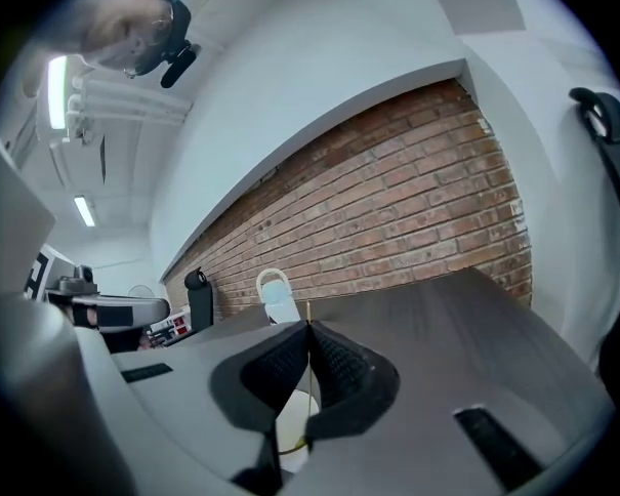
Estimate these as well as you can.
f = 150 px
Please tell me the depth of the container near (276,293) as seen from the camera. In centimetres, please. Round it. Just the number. 40
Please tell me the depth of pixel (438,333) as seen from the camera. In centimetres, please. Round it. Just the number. 23
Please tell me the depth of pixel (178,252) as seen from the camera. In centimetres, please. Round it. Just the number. 140
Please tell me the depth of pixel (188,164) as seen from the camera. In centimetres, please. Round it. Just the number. 103
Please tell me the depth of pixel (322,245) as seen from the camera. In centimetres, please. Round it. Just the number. 66
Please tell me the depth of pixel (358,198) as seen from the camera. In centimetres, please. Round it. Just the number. 55
